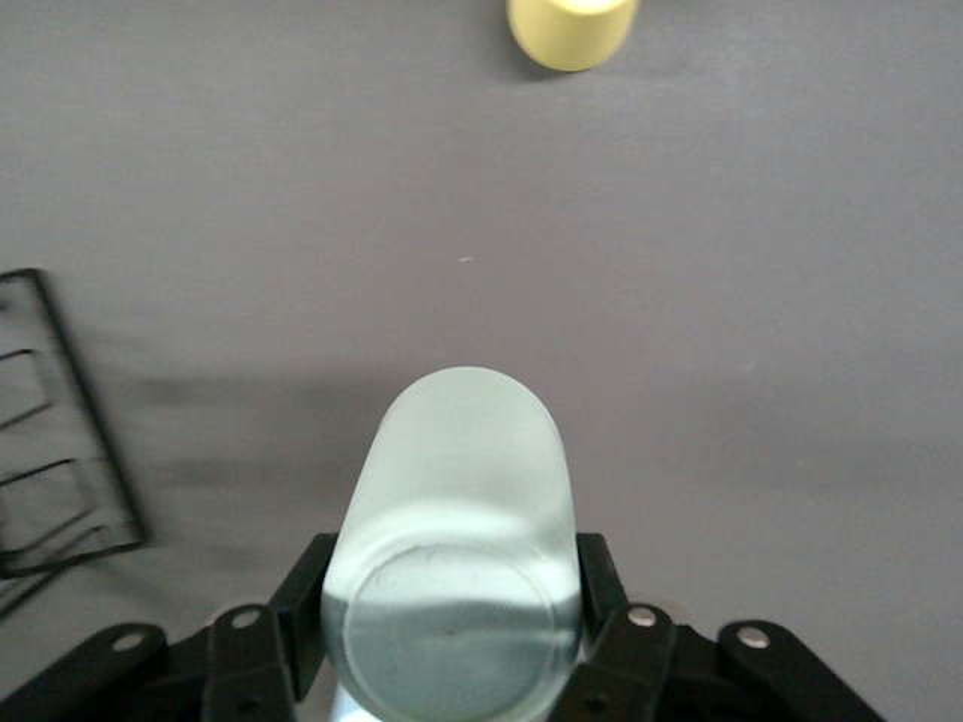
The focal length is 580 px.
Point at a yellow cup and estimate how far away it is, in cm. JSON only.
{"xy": [572, 30], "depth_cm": 31.1}
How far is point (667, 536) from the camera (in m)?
0.452
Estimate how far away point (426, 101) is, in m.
0.375
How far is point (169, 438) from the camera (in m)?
0.441
